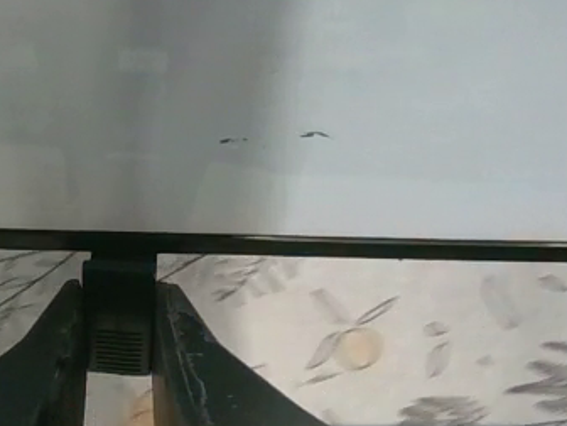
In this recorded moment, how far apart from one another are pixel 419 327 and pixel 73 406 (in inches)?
3.96

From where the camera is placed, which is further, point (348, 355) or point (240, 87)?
point (348, 355)

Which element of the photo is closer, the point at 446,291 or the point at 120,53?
the point at 120,53

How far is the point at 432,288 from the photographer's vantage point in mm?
177

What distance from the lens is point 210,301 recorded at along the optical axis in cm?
16.5

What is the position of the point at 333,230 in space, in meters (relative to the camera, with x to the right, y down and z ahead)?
(0.009, 0.003, 0.143)

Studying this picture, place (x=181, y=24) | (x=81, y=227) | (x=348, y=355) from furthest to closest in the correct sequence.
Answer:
(x=348, y=355)
(x=81, y=227)
(x=181, y=24)

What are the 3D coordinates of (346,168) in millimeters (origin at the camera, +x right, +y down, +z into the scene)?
(10, -8, 129)

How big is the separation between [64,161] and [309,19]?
0.047 meters

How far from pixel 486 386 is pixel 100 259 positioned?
96 mm

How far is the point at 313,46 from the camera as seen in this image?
10.8cm

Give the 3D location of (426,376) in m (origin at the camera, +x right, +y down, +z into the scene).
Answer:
(0.031, 0.037, 0.176)

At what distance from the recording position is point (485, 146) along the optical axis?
0.129 meters

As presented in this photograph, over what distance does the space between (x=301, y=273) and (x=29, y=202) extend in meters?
0.067

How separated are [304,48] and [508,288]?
0.318 ft

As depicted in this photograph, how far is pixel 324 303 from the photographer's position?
0.171 meters

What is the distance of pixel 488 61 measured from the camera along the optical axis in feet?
0.378

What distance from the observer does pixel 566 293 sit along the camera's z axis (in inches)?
7.25

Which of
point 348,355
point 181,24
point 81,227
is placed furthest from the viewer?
point 348,355

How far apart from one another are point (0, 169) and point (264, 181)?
4.6cm

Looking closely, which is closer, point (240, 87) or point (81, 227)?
point (240, 87)

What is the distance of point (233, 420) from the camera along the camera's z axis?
3.18 inches

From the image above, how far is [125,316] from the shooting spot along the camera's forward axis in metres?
0.135
